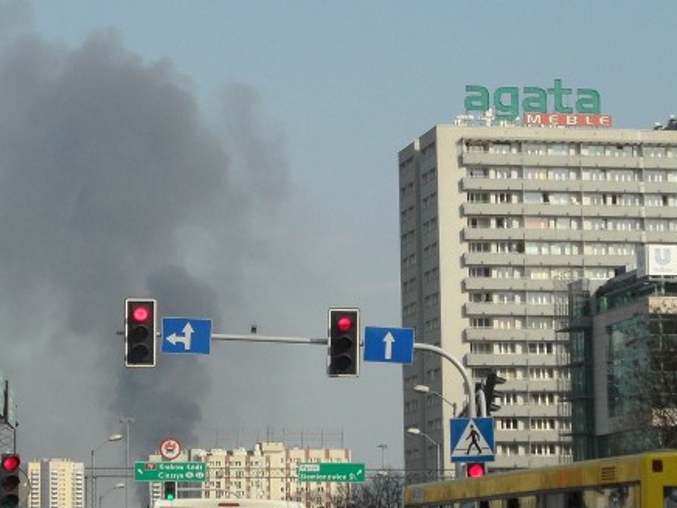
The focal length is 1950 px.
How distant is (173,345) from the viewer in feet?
123

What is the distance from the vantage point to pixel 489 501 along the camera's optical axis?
30.7 metres

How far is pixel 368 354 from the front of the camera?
37.3m

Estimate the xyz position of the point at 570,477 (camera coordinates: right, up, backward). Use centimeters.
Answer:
(321, -310, -2713)

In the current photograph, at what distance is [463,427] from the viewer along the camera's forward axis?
120ft

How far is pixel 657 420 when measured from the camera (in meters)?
63.0

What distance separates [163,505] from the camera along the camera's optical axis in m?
30.9

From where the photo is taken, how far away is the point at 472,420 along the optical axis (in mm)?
35910

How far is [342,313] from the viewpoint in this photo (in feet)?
109

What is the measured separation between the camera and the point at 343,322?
3321 centimetres

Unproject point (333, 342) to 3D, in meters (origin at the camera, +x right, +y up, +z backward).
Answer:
(-0.09, -1.51, -33.35)
